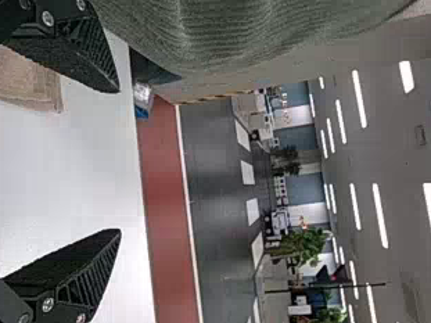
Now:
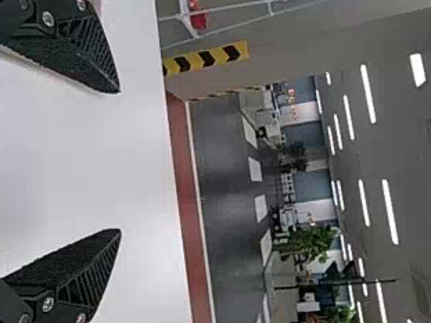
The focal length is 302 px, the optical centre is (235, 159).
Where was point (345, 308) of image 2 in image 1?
[337, 311]
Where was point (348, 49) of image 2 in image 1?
[336, 55]
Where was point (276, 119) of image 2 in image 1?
[269, 123]
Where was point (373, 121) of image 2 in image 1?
[364, 125]
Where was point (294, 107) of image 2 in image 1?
[287, 111]
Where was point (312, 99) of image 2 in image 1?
[305, 102]
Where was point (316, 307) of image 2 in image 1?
[308, 310]
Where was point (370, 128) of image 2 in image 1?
[361, 132]
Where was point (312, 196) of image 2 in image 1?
[305, 199]
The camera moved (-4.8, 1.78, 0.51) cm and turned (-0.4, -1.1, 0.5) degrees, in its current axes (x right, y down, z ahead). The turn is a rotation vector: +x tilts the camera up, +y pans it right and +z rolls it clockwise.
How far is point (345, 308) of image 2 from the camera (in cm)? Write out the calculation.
Same point in image 1: (337, 311)
Lens distortion: small
Corrected for the turn = (337, 311) rotated by (0.4, 1.1, -0.5) degrees = (344, 308)
Parallax in x = 344 - 345 = -1 px, too small to triangulate
Depth: about 1106.4 cm
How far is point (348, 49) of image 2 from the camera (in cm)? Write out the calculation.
Same point in image 1: (336, 55)
Lens distortion: small
Corrected for the turn = (336, 55) rotated by (0.4, 1.1, -0.5) degrees = (342, 51)
Parallax in x = 342 - 348 = -6 px, too small to triangulate
Depth: about 232.3 cm
